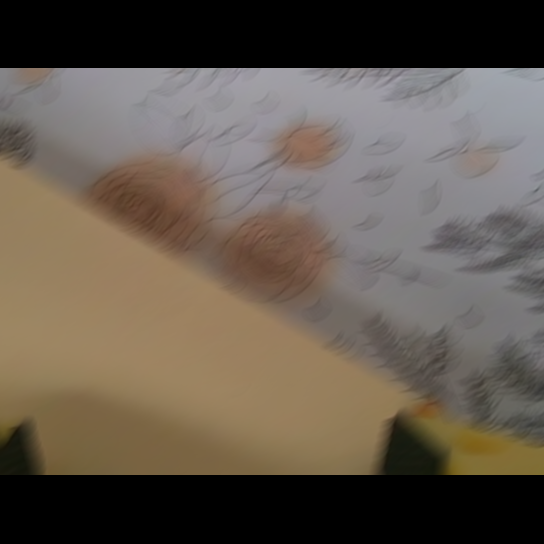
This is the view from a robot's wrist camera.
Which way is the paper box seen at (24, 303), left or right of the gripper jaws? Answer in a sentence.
Relative to the end effector, the paper box seen at (24, 303) falls on the left.

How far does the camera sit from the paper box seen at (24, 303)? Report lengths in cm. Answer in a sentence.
The camera's distance to the paper box seen at (24, 303) comes out to 11.1 cm.

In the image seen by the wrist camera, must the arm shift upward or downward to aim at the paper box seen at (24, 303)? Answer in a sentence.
For the jaws to point directly at the paper box seen at (24, 303), the camera frame direction is up.

